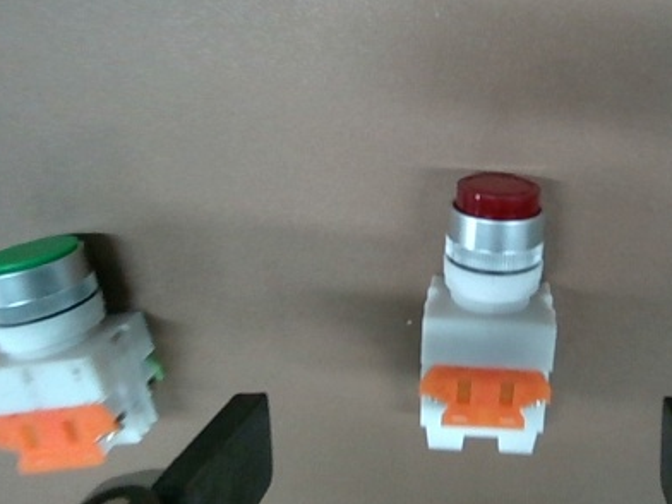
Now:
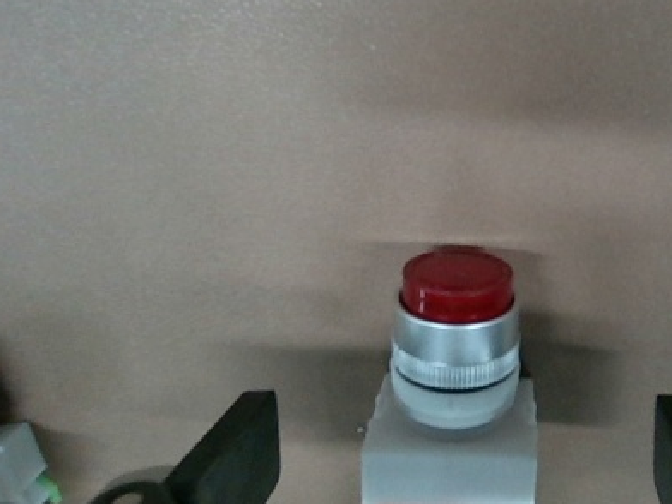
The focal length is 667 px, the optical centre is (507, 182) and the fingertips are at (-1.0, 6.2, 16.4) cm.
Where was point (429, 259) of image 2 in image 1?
[475, 178]
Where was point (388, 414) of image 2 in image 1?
[442, 291]
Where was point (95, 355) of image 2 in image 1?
[196, 266]
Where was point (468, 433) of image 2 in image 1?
[504, 308]
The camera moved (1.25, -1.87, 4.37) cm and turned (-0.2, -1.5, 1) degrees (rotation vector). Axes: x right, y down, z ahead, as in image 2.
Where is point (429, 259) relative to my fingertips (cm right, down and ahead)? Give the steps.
Match in image 1: (475, 178)
Lens distortion: small
Corrected for the turn = (475, 178) rotated by (0.2, 1.5, -1) degrees = (492, 176)
Disparity in y = 176 - 259 = -83 px
Pixels from centre = 176 - 182 = -6 px
Depth = (focal length · move down - pixels from centre · move ahead) / disparity = (667 · (-1.87) - (-6) · 4.37) / (-83) = (-1247.29 - (-26.22)) / (-83) = -1221.07 / (-83) = 14.7 cm
Right of the camera = (x - centre x) · depth / focal length = (429 - 507) · 14.7 / 667 = -1.7 cm
Down from the camera = (y - centre y) · depth / focal length = (259 - 182) · 14.7 / 667 = 1.7 cm
From the fingertips = (right, down, depth) - fingertips = (-1.7, 1.7, 14.7) - (-1.0, 6.2, 16.4) = (-0.7, -4.5, -1.7) cm
Between the fingers? no
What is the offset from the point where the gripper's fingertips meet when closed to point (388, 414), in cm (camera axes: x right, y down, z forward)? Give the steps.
Match in image 1: (442, 291)
Lens distortion: small
Corrected for the turn = (442, 291) rotated by (0.2, 1.5, -1) degrees = (462, 289)
Disparity in y = 289 - 414 = -125 px
Pixels from centre = 289 - 182 = 107 px
Depth = (focal length · move down - pixels from centre · move ahead) / disparity = (667 · (-1.87) - 107 · 4.37) / (-125) = (-1247.29 - 467.59) / (-125) = -1714.88 / (-125) = 13.7 cm
Right of the camera = (x - centre x) · depth / focal length = (388 - 507) · 13.7 / 667 = -2.4 cm
Down from the camera = (y - centre y) · depth / focal length = (414 - 182) · 13.7 / 667 = 4.8 cm
From the fingertips = (right, down, depth) - fingertips = (-2.4, 4.8, 13.7) - (-1.0, 6.2, 16.4) = (-1.4, -1.4, -2.7) cm
Between the fingers? maybe
